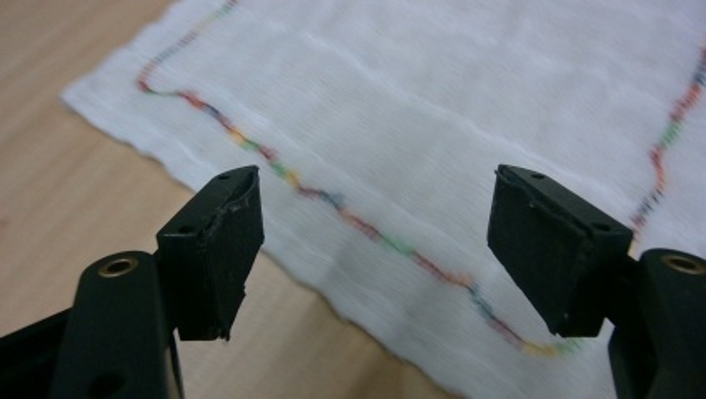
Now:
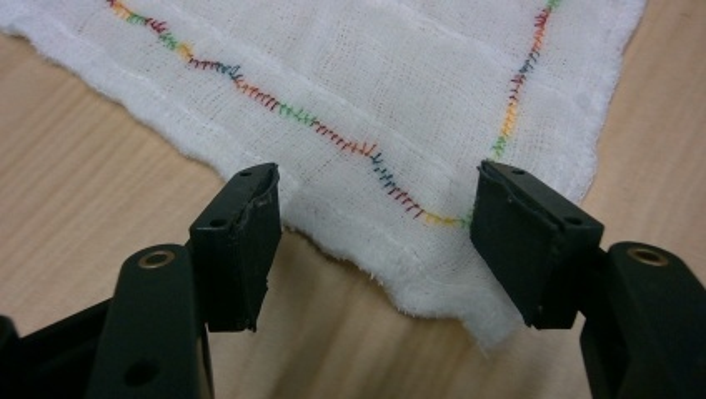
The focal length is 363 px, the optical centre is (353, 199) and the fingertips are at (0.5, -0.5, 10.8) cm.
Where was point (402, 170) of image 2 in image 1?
[498, 300]
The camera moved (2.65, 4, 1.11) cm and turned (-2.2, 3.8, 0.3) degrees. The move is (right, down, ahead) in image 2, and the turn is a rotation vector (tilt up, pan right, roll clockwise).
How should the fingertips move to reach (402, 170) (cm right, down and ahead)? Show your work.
Same point in image 1: (498, 300)
Lens distortion: small
With the camera's turn undone = (498, 300) rotated by (2.2, -3.8, -0.3) degrees = (470, 282)
Parallax in y = 282 - 170 = 112 px
Pixels from centre = 282 - 199 = 83 px
Depth = (focal length * move down - pixels from centre * move ahead) / parallax = (363 * 4 - 83 * 1.11) / 112 = (1452 - 92.13) / 112 = 1359.87 / 112 = 12.1 cm
Right of the camera = (x - centre x) * depth / focal length = (402 - 353) * 12.1 / 363 = 1.6 cm
Down from the camera = (y - centre y) * depth / focal length = (170 - 199) * 12.1 / 363 = -1.0 cm
From the fingertips = (right, down, depth) - fingertips = (1.6, -1.0, 12.1) - (0.5, -0.5, 10.8) = (1.1, -0.5, 1.3) cm
If I closed now, would that point be between the fingertips? maybe
